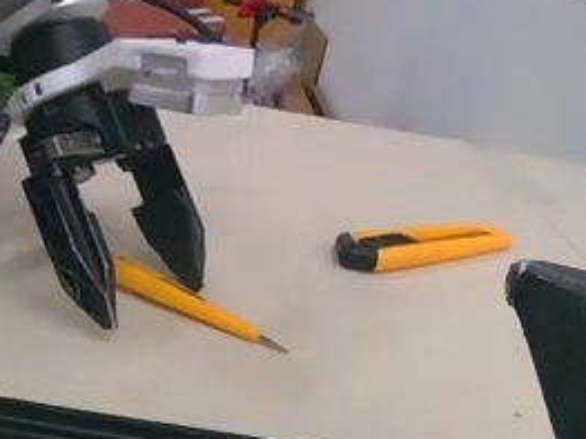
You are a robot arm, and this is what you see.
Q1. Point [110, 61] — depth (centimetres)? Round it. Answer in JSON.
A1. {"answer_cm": 38}

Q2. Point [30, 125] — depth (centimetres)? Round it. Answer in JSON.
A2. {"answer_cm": 39}

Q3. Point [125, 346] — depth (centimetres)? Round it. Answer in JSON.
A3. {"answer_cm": 38}

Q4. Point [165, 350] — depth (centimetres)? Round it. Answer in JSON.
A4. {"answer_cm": 39}

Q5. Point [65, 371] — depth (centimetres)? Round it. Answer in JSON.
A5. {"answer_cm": 36}

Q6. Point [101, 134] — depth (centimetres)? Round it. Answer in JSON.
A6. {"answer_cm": 39}

